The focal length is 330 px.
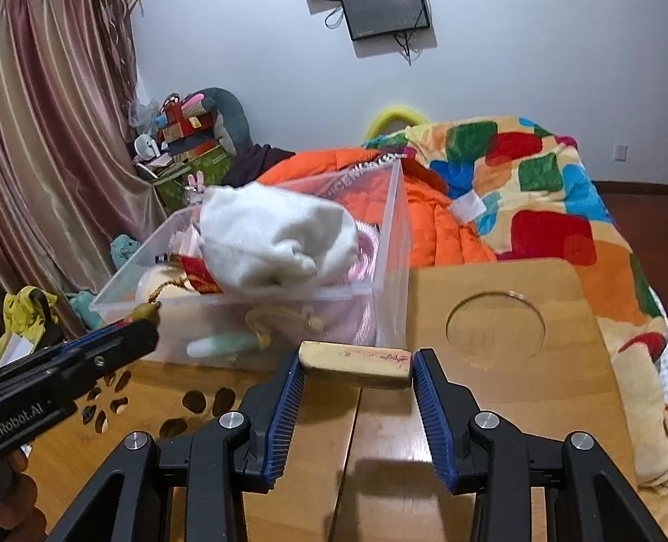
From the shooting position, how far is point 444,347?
0.649ft

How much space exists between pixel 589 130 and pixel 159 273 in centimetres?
196.2

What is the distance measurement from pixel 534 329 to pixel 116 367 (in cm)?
24.3

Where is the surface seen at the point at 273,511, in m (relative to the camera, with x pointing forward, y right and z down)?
(0.139, -0.035, 0.128)

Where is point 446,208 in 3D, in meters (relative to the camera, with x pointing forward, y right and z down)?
(0.415, 0.150, -0.085)

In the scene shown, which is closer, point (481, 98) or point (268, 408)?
point (268, 408)

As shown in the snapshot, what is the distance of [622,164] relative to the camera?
4.126 ft

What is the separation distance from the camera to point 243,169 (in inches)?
41.57

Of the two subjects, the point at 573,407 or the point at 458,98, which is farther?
the point at 458,98

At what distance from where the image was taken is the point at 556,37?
3.328ft

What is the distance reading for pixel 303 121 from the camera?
1.728 m

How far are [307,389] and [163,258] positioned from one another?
0.149 meters

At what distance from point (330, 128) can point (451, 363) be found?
1755mm

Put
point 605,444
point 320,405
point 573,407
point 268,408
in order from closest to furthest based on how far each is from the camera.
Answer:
point 268,408 < point 605,444 < point 573,407 < point 320,405

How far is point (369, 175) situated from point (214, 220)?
0.498 feet

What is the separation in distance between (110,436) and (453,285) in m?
0.313

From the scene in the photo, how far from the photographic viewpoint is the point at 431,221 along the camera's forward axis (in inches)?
14.98

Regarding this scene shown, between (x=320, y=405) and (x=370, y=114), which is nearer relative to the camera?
(x=320, y=405)

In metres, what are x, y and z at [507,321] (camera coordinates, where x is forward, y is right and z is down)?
(0.198, 0.117, 0.034)

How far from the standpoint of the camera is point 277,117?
174.8cm

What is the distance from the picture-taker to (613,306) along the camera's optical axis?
322mm

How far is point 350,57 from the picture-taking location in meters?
1.436

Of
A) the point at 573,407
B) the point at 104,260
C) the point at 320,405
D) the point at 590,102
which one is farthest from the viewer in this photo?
the point at 104,260
